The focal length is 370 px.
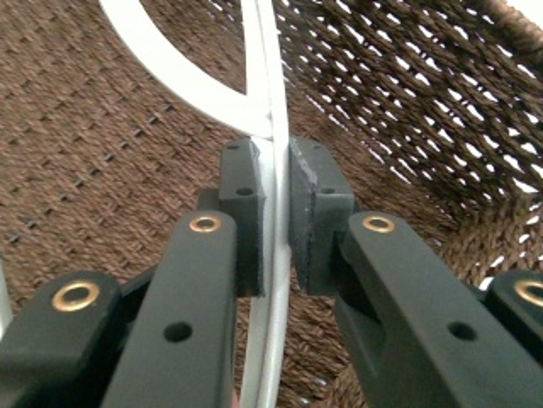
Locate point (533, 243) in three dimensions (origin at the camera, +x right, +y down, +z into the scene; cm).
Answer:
(11.2, 1.7, 16.4)

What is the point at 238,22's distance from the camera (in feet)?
0.83

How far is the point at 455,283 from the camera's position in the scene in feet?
0.21

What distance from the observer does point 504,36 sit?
143 millimetres

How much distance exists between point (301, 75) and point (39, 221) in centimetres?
18.5

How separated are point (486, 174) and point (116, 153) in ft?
0.68

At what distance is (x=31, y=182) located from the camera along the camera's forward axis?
0.680 ft

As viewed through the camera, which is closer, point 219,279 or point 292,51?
point 219,279

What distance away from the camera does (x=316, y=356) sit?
20.8cm

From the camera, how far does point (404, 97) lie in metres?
0.20

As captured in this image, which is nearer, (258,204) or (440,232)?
(258,204)

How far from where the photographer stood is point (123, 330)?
0.07 metres

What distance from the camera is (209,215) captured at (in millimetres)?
82

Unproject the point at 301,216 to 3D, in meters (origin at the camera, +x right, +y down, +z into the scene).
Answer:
(0.007, 0.003, 0.095)

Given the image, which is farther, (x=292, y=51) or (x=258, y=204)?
(x=292, y=51)

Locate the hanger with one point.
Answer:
(268, 102)

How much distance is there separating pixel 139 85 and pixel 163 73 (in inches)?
5.95

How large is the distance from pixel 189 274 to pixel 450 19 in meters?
0.15
